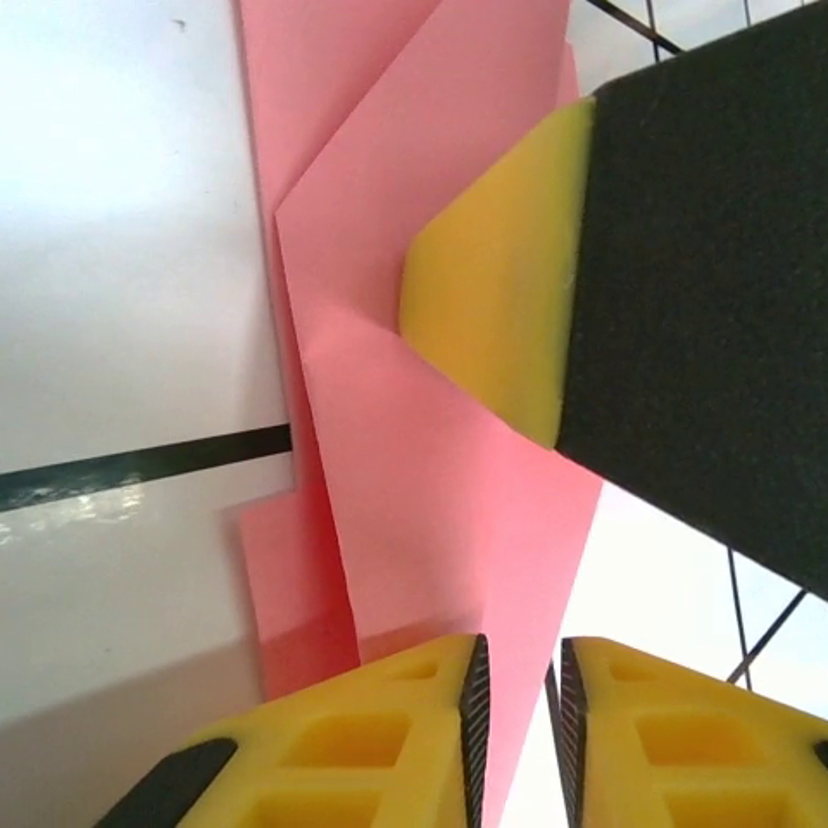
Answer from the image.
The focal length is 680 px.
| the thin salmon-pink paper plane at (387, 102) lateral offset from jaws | 24 millimetres left |
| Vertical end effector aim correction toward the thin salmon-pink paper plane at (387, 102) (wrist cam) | Up |
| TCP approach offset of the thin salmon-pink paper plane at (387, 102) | 62 millimetres |
